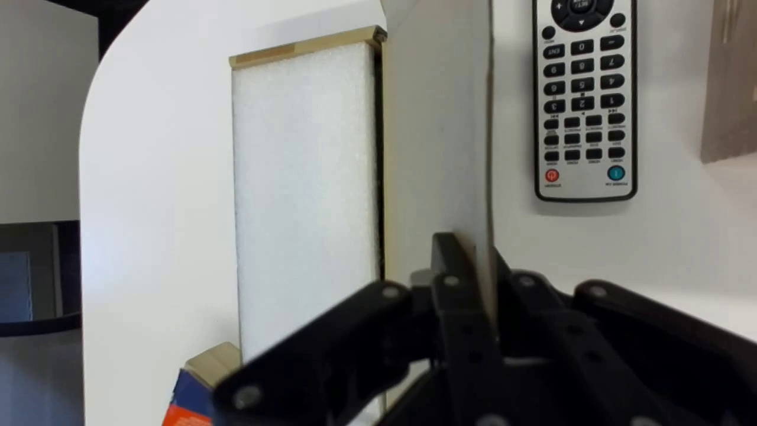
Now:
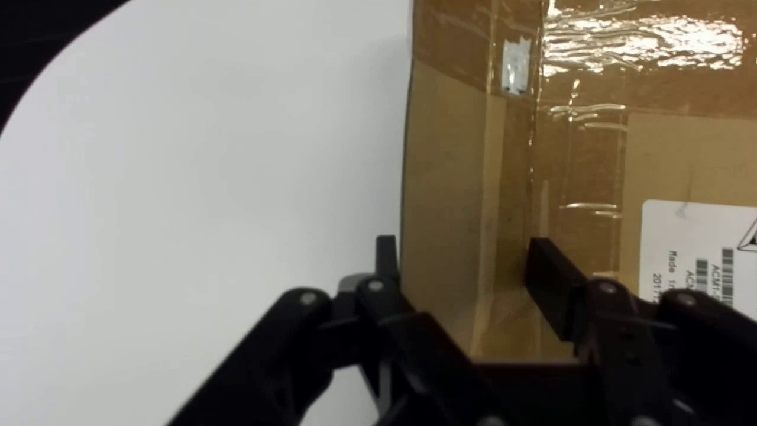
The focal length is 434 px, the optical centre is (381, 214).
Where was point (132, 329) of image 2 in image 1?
[137, 221]
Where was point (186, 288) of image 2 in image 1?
[159, 200]
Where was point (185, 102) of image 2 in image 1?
[154, 82]
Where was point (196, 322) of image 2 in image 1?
[164, 220]
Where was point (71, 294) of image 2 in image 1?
[111, 200]
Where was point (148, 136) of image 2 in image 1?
[138, 105]
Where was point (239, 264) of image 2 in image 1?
[181, 187]
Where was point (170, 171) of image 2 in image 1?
[149, 127]
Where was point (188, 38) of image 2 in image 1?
[153, 38]
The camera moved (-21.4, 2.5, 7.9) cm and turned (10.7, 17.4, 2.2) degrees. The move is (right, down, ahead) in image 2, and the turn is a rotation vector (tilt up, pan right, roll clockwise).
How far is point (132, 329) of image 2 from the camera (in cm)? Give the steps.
Same point in image 1: (137, 221)
Lens distortion: small
Without the rotation = (137, 221) rotated by (-10.7, -17.4, -2.2) degrees = (-89, 333)
Shift in x = -89 - 132 = -221 px
Pixels from centre = -89 - 381 = -470 px
Depth = (focal length * move right - pixels from centre * move ahead) / shift = (434 * (-21.4) - (-470) * 7.9) / (-221) = (-9287.6 - (-3713)) / (-221) = -5574.6 / (-221) = 25.2 cm
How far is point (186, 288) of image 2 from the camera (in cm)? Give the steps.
Same point in image 1: (159, 200)
Lens distortion: small
Without the rotation = (159, 200) rotated by (-10.7, -17.4, -2.2) degrees = (-50, 303)
Shift in x = -50 - 186 = -236 px
Pixels from centre = -50 - 381 = -431 px
Depth = (focal length * move right - pixels from centre * move ahead) / shift = (434 * (-21.4) - (-431) * 7.9) / (-236) = (-9287.6 - (-3404.9)) / (-236) = -5882.7 / (-236) = 24.9 cm
